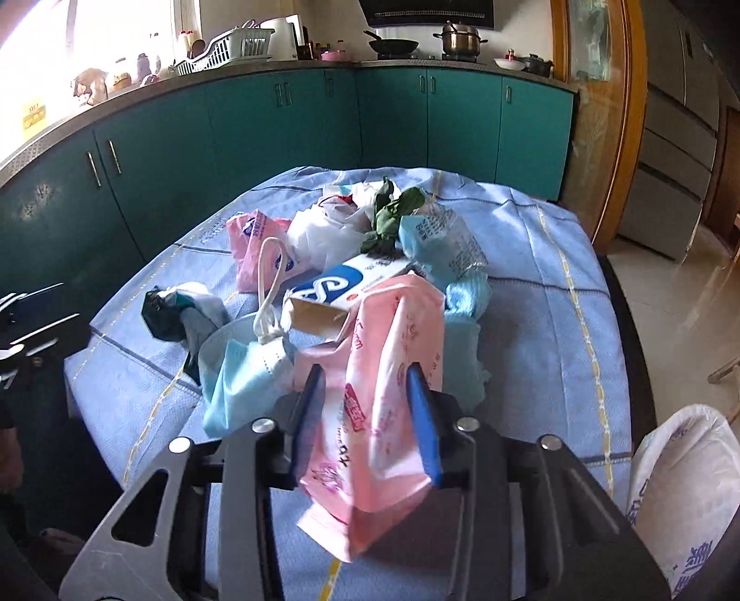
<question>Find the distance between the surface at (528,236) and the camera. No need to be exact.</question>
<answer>Close to 11 in.</answer>
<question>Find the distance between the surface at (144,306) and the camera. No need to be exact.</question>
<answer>Close to 5 in.</answer>
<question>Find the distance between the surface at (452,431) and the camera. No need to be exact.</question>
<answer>Close to 3 in.</answer>
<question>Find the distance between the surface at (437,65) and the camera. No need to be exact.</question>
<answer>Close to 44 in.</answer>
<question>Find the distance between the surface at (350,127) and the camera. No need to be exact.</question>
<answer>Close to 57 in.</answer>
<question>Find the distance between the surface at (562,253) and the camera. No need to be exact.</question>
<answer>Close to 10 in.</answer>
